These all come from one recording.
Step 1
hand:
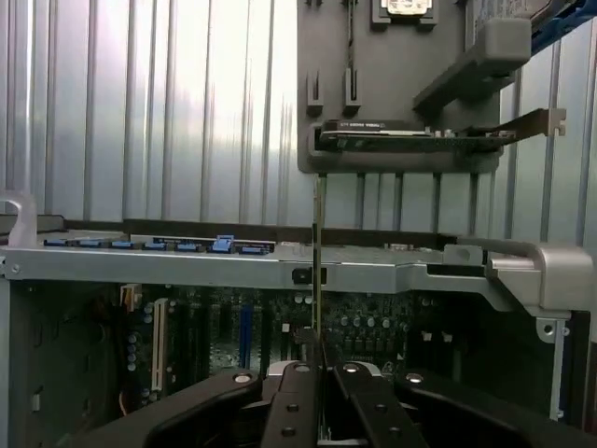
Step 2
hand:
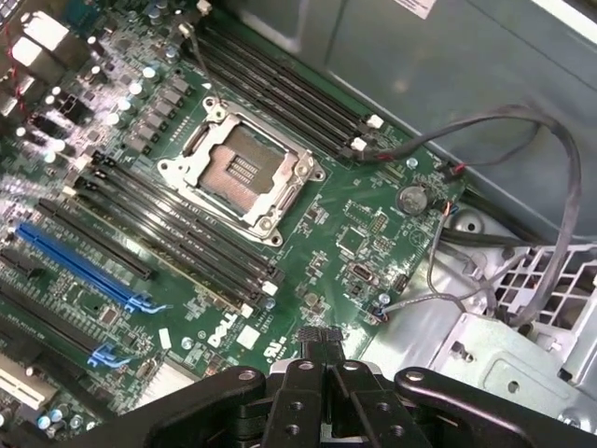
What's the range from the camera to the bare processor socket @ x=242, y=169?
about 10.3 inches

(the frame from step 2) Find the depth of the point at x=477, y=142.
about 9.3 inches

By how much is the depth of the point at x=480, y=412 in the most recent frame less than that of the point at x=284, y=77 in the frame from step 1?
11.3 inches

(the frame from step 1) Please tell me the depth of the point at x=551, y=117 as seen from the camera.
about 10.0 inches

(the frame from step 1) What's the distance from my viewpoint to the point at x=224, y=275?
about 8.2 inches

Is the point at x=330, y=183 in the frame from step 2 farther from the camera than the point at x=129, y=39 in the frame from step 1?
nope

